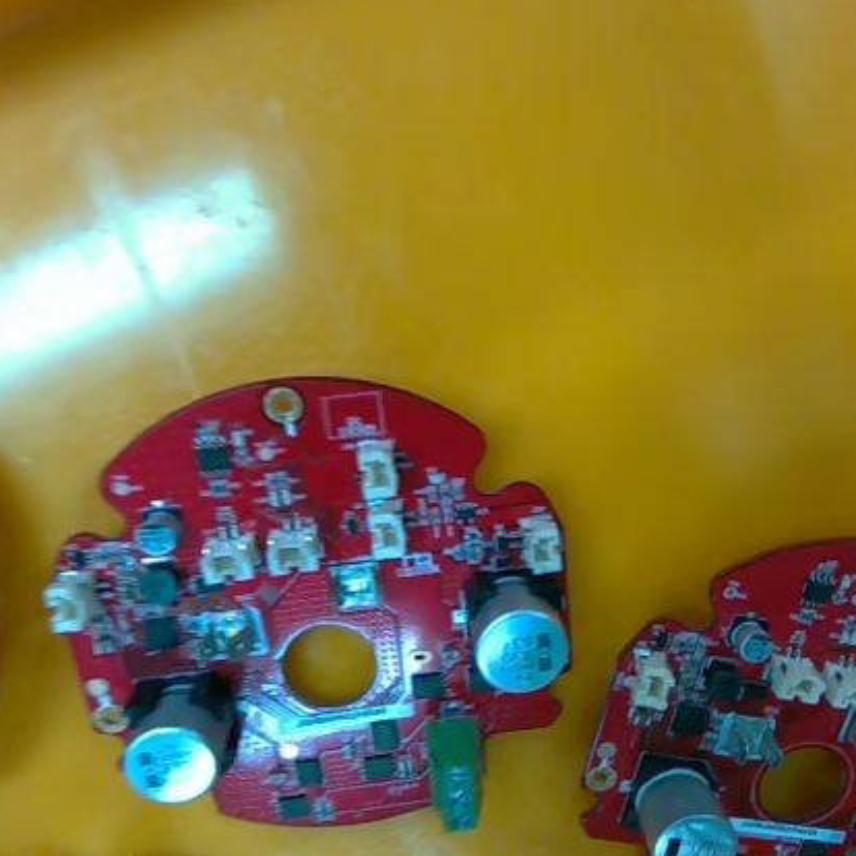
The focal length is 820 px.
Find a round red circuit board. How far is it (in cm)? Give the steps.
Position in the image: (325, 629)
Endpoints: (48, 601), (565, 601)
Apparent size = 565 - 48 = 517 px
Physical size ≈ 9.0 cm
Depth = focal length * physical size / apparent size = 820 * 9.0 / 517 = 14.3 cm
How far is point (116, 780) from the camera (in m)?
0.161
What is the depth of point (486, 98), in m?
0.142
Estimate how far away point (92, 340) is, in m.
0.144
